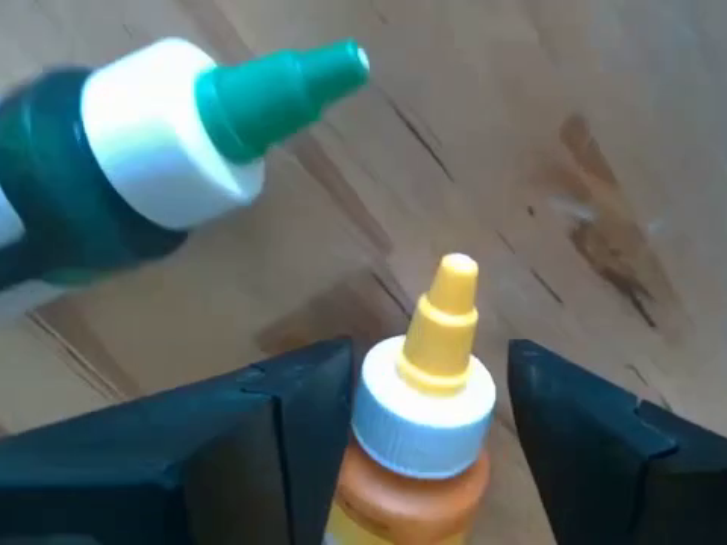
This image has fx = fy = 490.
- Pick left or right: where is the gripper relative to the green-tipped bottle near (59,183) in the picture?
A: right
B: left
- A
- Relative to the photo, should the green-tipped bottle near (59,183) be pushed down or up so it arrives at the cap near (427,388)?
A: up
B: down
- B
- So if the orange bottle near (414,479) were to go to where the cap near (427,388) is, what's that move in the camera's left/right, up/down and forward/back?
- Right 0.2 cm / up 1.7 cm / back 0.2 cm.
